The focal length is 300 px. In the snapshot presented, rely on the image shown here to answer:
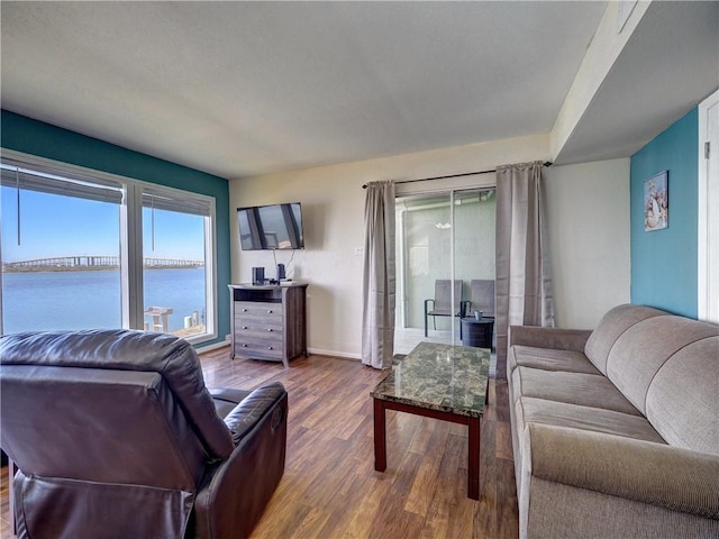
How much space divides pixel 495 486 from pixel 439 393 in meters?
0.54

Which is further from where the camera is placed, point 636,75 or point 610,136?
point 610,136

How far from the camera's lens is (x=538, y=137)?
3.08 m

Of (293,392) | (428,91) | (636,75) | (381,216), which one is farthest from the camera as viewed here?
(381,216)

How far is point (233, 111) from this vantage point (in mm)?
2562

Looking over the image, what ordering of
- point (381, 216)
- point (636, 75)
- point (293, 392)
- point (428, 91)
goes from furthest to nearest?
point (381, 216) → point (293, 392) → point (428, 91) → point (636, 75)

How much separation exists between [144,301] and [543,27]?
430 centimetres

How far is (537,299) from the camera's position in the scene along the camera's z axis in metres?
3.03

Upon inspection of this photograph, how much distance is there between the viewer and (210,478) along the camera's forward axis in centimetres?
108

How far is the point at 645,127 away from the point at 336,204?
9.74 feet

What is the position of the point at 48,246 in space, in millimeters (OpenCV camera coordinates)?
(-2865, -212, 2811)

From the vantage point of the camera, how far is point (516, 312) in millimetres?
3080

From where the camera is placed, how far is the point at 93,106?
2.43m

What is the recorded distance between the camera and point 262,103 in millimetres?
2432

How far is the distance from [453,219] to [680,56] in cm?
217

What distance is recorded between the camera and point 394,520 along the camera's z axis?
1.42m

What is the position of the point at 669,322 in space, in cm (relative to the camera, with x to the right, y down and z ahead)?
(171, 30, 169)

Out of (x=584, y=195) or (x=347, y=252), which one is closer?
(x=584, y=195)

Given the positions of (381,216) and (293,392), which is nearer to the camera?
(293,392)

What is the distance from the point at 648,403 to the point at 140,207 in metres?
4.58

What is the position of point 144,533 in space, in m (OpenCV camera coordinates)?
(-0.77, 0.95, 1.09)

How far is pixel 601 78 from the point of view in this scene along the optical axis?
1.64 meters

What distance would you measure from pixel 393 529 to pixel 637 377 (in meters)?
1.46
